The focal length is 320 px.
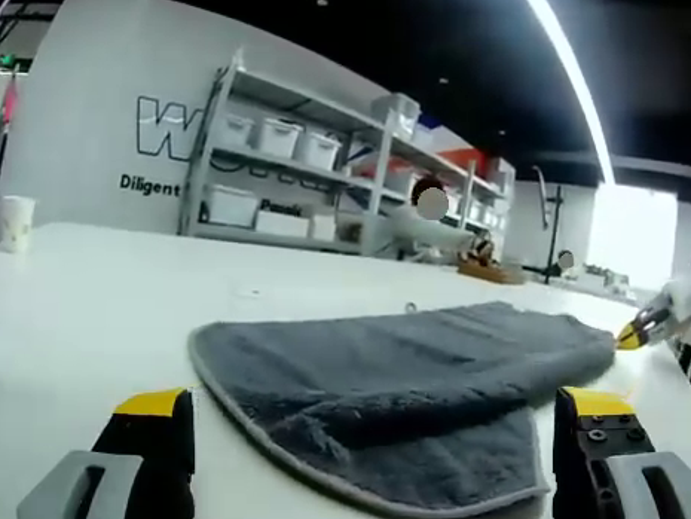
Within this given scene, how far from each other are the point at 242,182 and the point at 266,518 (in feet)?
9.205

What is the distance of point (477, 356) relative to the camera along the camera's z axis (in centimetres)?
31.9

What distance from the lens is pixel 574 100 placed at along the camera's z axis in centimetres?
266.6

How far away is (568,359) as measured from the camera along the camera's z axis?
262 millimetres

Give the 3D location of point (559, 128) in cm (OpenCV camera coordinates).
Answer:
(301.6, -188.2, 345.9)

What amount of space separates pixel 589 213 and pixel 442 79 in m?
4.216

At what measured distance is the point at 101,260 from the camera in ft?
1.325

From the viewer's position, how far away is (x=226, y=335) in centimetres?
26.0

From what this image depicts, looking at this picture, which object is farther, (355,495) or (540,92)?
(540,92)

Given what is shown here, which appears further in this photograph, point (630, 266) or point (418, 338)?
point (630, 266)

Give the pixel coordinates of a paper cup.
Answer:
(14, 220)

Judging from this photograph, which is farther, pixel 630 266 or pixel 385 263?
pixel 630 266

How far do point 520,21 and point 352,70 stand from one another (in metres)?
1.912

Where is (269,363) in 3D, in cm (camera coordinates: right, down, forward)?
(-5.9, 7.9, 22.9)

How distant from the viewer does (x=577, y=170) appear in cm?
465.6

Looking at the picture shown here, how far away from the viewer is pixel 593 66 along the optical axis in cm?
194.2

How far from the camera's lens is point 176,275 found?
0.439 meters

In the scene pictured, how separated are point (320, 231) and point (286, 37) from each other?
77.54 inches

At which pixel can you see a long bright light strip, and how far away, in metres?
(544, 20), 1.329 metres
